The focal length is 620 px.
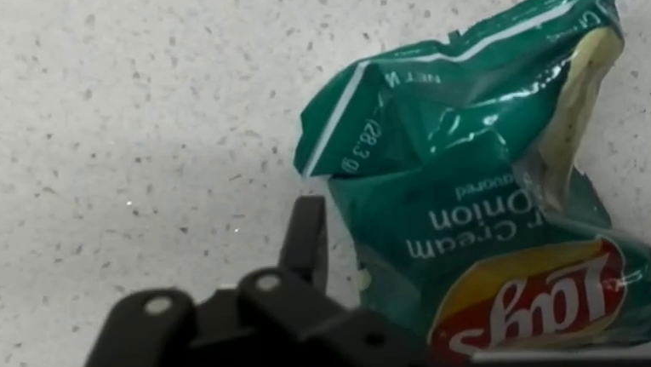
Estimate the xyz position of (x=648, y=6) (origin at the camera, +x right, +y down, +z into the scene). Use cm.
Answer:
(11.4, -6.2, 20.7)

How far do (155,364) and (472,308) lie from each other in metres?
0.107

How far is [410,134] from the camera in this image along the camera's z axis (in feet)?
0.532

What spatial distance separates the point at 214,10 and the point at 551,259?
0.430 feet

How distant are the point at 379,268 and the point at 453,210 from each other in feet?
0.106

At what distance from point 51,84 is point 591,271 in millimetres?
182

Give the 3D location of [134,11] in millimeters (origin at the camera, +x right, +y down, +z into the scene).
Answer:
(-61, -56, 204)

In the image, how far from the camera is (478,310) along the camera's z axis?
0.179m

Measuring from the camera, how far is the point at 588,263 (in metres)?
0.180

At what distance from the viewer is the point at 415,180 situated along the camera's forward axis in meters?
0.160

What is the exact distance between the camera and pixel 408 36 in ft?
0.685

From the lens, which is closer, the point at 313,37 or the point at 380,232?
the point at 380,232

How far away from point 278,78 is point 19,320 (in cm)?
12.9

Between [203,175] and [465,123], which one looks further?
[203,175]

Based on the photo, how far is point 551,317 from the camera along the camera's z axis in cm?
18.7

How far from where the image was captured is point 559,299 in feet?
0.607

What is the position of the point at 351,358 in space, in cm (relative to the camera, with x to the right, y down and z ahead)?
(0.4, 2.4, 8.8)

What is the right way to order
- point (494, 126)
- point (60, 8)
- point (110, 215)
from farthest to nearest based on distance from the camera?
point (110, 215), point (60, 8), point (494, 126)

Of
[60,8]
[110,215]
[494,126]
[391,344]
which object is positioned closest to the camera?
[391,344]

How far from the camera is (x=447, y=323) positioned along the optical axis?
0.589 feet

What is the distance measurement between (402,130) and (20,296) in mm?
156

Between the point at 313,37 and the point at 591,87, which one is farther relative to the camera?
the point at 313,37

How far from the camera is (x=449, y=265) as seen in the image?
0.553ft
